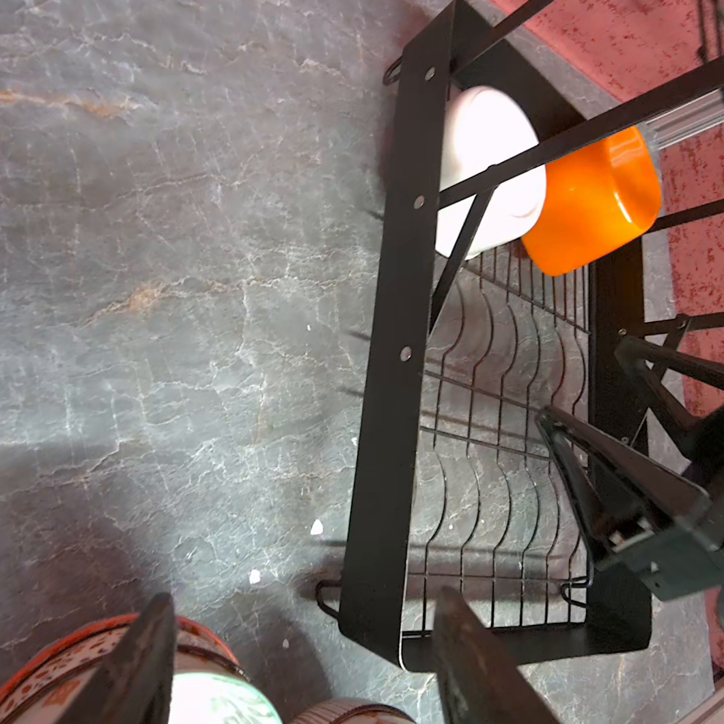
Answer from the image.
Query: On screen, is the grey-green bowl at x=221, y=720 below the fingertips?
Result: Yes.
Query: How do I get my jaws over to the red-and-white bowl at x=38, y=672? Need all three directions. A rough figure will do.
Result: 4 inches to the left / 3 inches down / 1 inch forward.
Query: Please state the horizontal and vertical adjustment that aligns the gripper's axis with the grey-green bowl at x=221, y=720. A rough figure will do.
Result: 1 inch to the left / 4 inches down.
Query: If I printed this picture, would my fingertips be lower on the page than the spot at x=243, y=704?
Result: No.
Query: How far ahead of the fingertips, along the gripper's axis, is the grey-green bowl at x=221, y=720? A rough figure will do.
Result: Around 1 inch.
